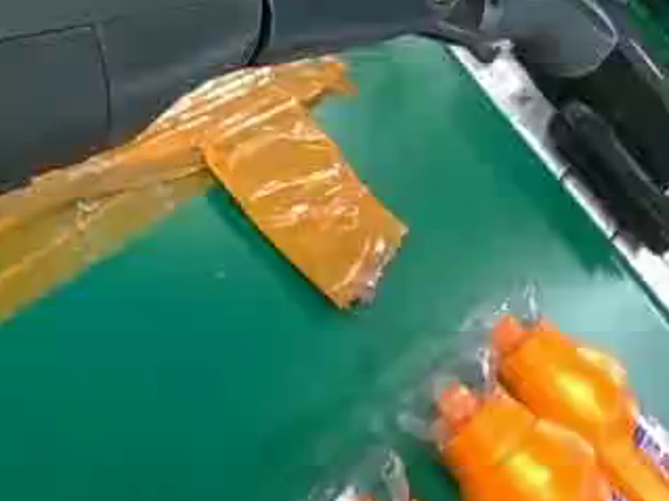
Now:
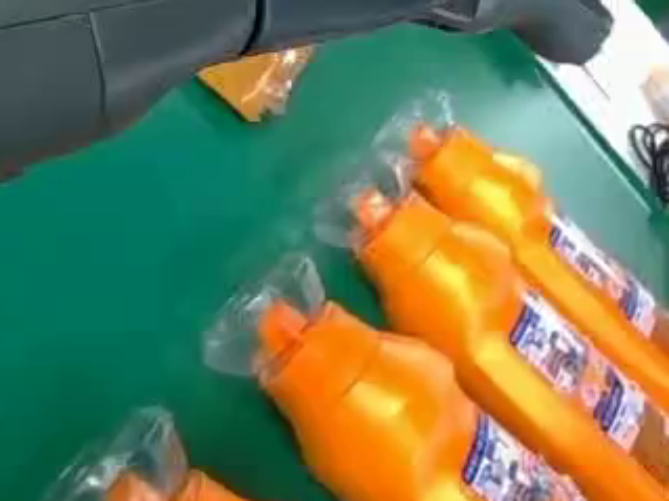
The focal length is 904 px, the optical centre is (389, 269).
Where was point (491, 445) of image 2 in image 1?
out of view
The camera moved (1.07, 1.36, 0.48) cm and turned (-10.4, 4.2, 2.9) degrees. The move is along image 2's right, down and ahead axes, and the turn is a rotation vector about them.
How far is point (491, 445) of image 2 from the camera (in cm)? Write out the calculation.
In image 1: out of view, so can't triangulate
Depth: about 38.9 cm
